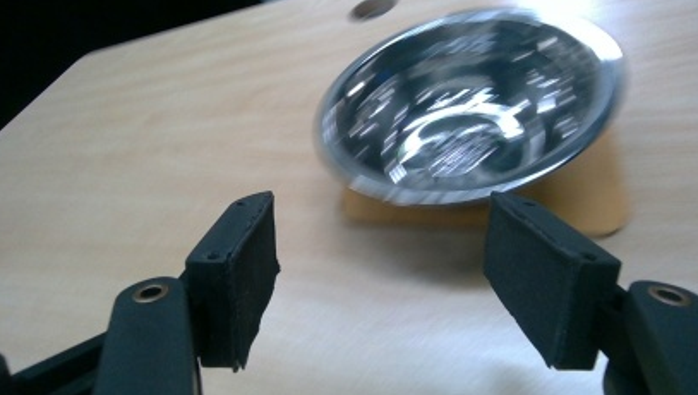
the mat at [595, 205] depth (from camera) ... 6.7 in.
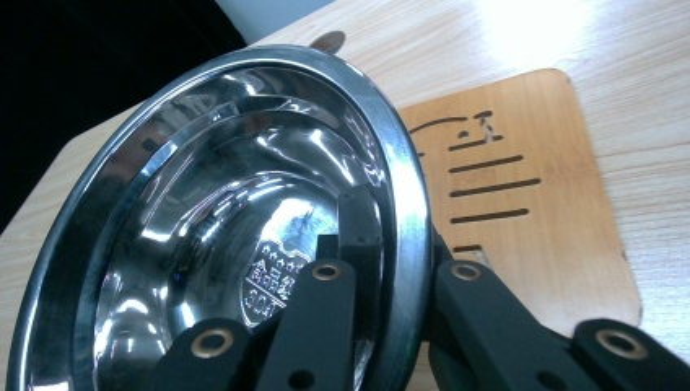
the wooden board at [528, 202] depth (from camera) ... 6.2 in.
